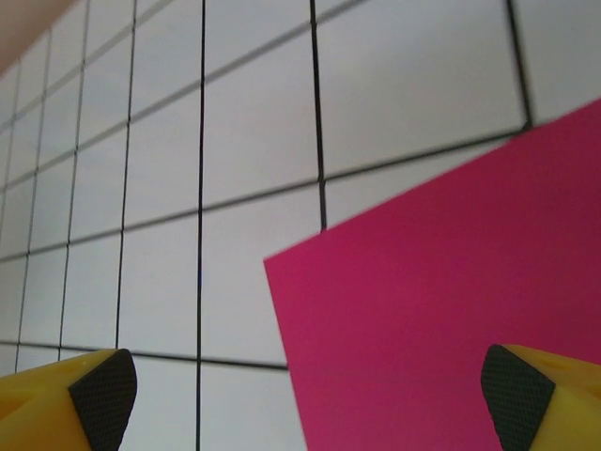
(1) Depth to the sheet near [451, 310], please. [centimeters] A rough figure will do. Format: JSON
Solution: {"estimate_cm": 16}
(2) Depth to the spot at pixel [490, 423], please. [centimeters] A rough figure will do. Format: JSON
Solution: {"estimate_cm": 14}
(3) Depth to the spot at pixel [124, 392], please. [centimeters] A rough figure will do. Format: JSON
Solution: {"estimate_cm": 9}
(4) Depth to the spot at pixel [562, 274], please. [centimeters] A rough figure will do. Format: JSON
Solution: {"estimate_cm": 14}
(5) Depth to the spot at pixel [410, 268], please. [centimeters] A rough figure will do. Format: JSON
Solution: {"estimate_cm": 17}
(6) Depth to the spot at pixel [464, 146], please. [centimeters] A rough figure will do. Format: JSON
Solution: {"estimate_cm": 16}
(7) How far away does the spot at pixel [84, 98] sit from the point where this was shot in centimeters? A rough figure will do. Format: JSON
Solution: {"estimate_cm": 39}
